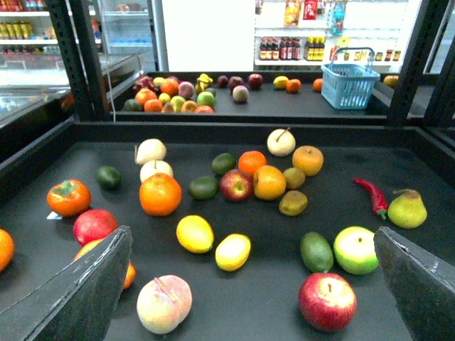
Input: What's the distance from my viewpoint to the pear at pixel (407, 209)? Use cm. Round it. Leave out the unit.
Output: 61
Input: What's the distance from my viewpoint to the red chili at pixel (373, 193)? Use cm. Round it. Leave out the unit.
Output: 73
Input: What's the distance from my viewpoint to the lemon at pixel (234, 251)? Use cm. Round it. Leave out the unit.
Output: 51
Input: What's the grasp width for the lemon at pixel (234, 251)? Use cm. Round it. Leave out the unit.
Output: 6
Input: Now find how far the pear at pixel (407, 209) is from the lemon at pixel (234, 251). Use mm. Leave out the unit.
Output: 394
